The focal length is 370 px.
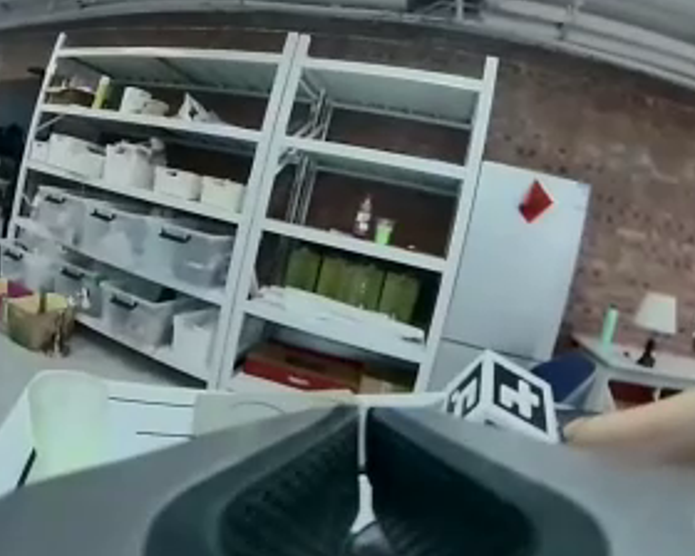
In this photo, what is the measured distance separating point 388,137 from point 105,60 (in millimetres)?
2087

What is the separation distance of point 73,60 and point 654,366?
424.7 centimetres

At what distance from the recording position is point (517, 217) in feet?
5.218

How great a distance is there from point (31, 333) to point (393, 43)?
9.542 feet

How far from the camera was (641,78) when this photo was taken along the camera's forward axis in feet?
6.160

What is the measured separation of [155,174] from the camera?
1935 mm

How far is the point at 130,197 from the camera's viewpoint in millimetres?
2326

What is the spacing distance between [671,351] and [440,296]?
5.921 feet

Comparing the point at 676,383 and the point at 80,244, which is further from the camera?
the point at 80,244

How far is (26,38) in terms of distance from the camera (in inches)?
116.62

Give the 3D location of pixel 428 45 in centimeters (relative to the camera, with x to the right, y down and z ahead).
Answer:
(54.0, -152.9, 215.4)

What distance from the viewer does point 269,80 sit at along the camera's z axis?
2.059 m

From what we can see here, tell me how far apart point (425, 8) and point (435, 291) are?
181.5cm

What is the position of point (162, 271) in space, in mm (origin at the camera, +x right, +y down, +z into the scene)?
(-1001, -16, 1925)

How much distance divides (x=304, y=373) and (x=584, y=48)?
2.508 m

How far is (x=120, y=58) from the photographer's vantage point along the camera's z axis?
1.991 m

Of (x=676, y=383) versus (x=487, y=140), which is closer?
(x=676, y=383)

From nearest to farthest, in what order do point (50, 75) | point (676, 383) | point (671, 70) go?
point (676, 383)
point (671, 70)
point (50, 75)

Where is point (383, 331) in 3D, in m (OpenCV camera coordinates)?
(0.173, 0.260, 1.816)

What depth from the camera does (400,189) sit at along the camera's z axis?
7.307 feet

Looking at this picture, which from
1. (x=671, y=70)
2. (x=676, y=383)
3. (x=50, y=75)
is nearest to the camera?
(x=676, y=383)

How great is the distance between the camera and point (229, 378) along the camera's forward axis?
6.228ft

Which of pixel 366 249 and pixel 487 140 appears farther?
pixel 487 140
